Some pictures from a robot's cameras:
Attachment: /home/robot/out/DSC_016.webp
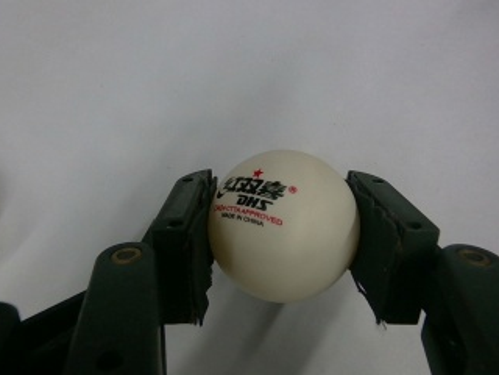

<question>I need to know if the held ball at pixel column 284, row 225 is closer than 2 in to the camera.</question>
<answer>No</answer>
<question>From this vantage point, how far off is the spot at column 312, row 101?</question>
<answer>The spot at column 312, row 101 sits about 6.0 in away.</answer>
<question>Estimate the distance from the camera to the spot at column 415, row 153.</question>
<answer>I'd estimate 5.7 in.</answer>
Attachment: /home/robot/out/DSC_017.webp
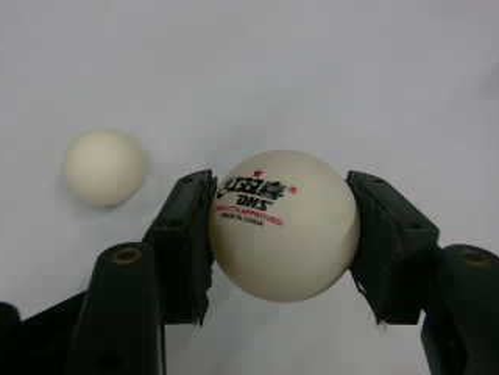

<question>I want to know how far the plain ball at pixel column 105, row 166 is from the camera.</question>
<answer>It's 6.4 in away.</answer>
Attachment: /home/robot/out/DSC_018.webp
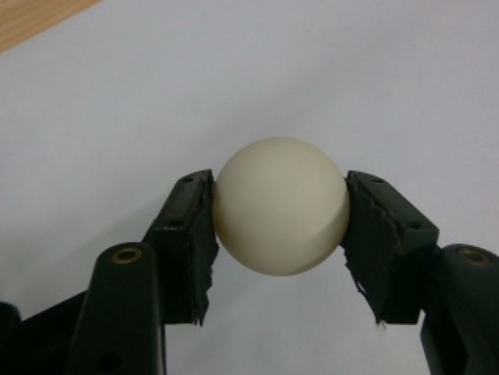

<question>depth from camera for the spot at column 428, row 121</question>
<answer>8.7 in, roughly.</answer>
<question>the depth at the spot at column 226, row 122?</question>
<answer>8.6 in from the camera.</answer>
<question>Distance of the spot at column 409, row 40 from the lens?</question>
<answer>About 9.5 in.</answer>
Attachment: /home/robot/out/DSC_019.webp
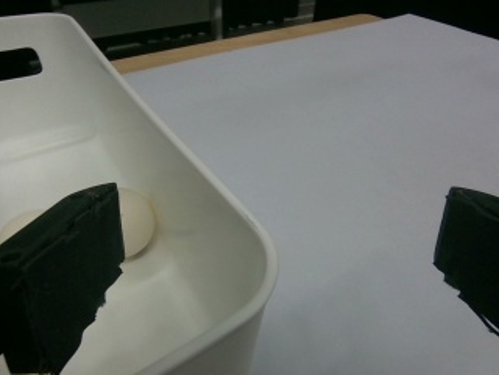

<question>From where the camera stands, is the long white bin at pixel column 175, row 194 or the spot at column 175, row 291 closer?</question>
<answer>The closer one is the long white bin at pixel column 175, row 194.</answer>
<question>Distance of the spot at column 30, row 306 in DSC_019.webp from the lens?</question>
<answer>Looks like 2.3 in.</answer>
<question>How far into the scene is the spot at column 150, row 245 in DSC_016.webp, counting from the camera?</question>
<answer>2.7 in or so.</answer>
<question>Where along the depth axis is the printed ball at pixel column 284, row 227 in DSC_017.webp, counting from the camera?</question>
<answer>That's 2.8 in.</answer>
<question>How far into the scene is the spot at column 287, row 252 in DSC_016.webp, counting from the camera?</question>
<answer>It's roughly 2.6 in from the lens.</answer>
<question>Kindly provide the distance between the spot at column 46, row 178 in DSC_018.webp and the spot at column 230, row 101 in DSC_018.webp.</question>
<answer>Around 4.9 in.</answer>
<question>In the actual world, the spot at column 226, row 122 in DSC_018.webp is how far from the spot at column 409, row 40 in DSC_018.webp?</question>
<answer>roughly 5.7 in</answer>
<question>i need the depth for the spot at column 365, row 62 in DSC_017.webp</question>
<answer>Depth: 9.3 in.</answer>
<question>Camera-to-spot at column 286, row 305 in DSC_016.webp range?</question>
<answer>Approximately 5.1 in.</answer>
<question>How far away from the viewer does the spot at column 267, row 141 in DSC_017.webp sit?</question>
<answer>8.2 in from the camera.</answer>
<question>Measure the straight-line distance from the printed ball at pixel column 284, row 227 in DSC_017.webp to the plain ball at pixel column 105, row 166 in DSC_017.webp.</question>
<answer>Estimated: 4.8 in.</answer>
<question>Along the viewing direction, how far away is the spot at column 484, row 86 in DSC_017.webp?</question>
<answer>Roughly 9.1 in from the viewpoint.</answer>
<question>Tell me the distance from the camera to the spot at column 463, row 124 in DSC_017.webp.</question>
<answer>Depth: 8.6 in.</answer>
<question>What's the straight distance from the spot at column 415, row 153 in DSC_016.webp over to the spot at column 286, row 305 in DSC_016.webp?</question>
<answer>Roughly 3.3 in in a straight line.</answer>
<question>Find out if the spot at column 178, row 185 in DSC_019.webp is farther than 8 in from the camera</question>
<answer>No</answer>
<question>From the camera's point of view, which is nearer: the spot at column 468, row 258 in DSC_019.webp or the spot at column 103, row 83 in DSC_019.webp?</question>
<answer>Should be the spot at column 468, row 258 in DSC_019.webp.</answer>
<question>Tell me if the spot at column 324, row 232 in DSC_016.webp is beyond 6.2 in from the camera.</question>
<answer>No</answer>
